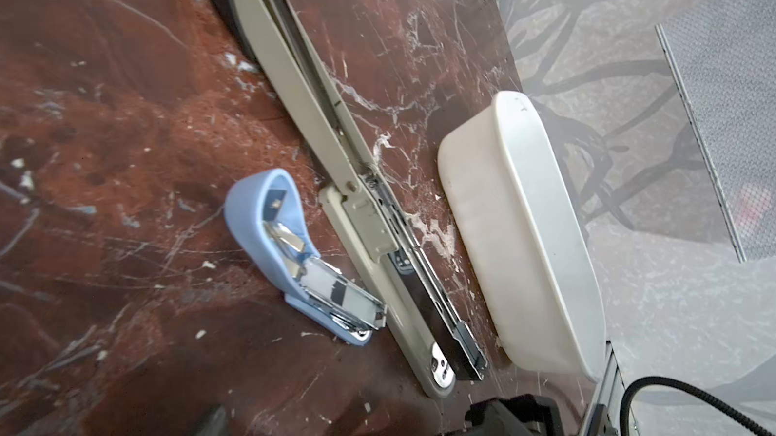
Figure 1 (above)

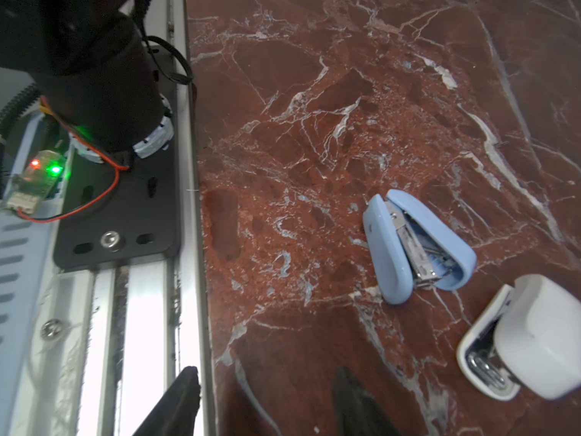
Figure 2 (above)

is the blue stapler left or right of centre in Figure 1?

left

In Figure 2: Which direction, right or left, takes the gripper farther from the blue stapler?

left

